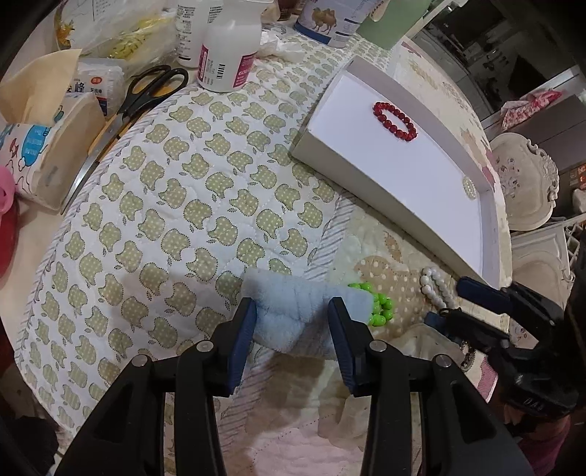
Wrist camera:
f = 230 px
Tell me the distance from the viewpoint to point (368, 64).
around 22 centimeters

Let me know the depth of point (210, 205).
around 14 centimeters

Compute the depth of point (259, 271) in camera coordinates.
around 12 centimeters

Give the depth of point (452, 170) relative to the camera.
around 28 centimeters

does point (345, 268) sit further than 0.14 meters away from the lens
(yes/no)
yes

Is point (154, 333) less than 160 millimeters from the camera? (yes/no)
yes

